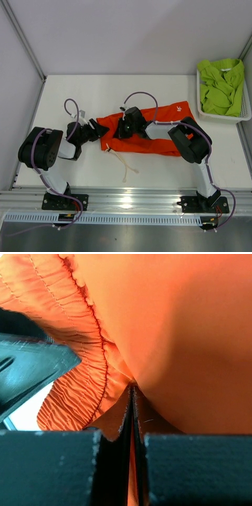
Operator: In the actual world, the orange fabric at pixel <198, 332> is how far from the spot at <234, 397> (millimetres)? Digits only.
Robot: 48
Operator: In the actual world, the spot at <121, 405> is how far from the spot at <79, 394> (millimetres)? Digits only.
Robot: 56
Operator: In the actual world, the spot at <31, 372> is how far from the spot at <161, 269> (millimetres)? Digits only.
Robot: 101
Operator: In the actual world, the spot at <191, 342> is how far from the spot at <203, 383> (millimetres)? Digits only.
Robot: 28
Operator: Which is the more distant of the spot at <191, 342> and the spot at <79, 394>?
Robot: spot at <79, 394>
Operator: Would you say the spot at <161, 269> or the spot at <31, 372> is farther from the camera?
Robot: spot at <31, 372>
